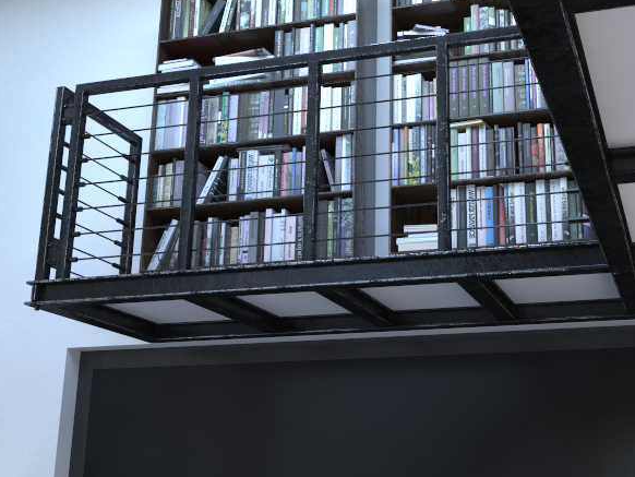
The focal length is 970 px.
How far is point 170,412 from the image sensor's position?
185 inches

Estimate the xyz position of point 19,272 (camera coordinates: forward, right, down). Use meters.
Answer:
(5.10, -1.52, 0.17)

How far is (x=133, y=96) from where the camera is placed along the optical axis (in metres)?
5.13

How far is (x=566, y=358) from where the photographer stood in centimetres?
409

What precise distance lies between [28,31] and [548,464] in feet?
12.0

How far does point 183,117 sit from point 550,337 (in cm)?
199

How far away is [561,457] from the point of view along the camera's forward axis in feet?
13.1

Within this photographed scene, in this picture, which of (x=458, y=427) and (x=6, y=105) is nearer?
(x=458, y=427)

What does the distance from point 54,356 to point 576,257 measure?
9.22 feet

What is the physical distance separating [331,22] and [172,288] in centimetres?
158

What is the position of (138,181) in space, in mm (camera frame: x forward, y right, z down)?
(4586, -832, -266)

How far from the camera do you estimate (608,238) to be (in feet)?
8.99

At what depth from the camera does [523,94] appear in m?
4.05

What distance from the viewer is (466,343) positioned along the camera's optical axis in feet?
14.0

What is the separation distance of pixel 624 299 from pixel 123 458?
2.51 m

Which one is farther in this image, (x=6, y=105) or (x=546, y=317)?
(x=6, y=105)

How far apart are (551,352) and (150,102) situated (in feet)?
7.96

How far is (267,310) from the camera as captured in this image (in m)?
4.27

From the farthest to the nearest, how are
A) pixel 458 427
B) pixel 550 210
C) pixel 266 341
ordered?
pixel 266 341, pixel 458 427, pixel 550 210

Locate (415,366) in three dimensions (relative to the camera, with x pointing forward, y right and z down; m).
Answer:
(4.32, 0.44, 0.57)

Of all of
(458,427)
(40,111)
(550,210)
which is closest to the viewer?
(550,210)

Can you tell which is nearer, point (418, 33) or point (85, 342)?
point (418, 33)

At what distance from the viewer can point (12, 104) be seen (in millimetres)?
5412
